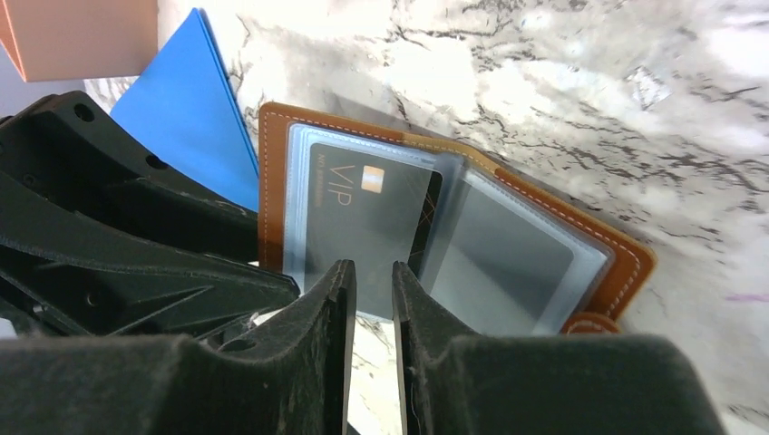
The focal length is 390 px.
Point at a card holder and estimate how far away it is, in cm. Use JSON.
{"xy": [631, 258], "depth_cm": 11.9}
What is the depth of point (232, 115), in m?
0.266
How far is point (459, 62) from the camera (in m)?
0.146
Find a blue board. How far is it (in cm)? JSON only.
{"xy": [177, 112], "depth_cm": 31.0}
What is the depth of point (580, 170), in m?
0.129
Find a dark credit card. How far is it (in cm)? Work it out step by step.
Location: (372, 198)
Edge pixels: (308, 219), (424, 248)
Size in pixels = √((424 - 308)² + (248 - 219)²) = 120 px
Actual size ≈ 5.2 cm
Distance from the camera = focal length × actual size / size in pixels = 390 × 5.2 / 120 = 16.9 cm
